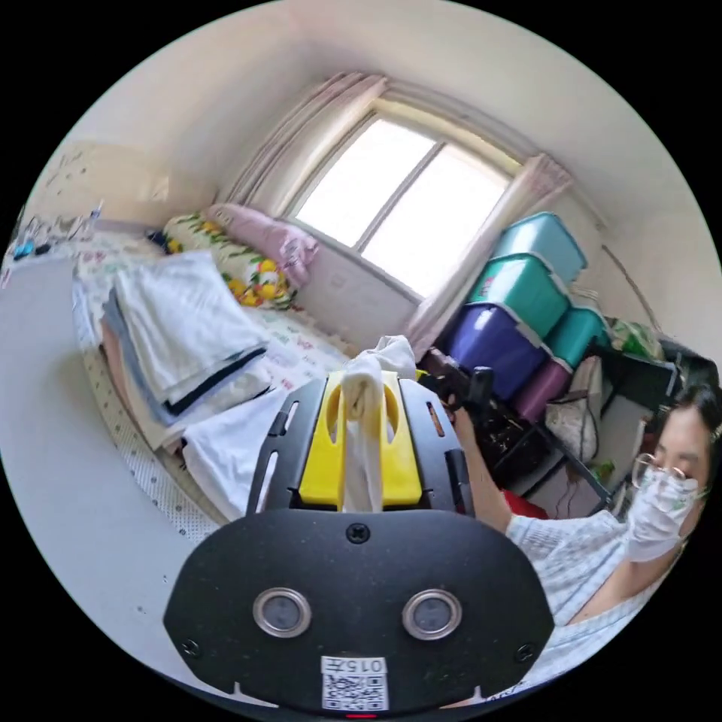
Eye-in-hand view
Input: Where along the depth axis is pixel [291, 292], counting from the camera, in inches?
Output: About 51.7 in.
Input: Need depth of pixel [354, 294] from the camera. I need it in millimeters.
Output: Looks like 1353 mm.
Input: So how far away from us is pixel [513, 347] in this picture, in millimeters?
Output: About 753 mm.
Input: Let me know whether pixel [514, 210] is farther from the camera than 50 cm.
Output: Yes
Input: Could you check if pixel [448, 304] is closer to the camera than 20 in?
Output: No
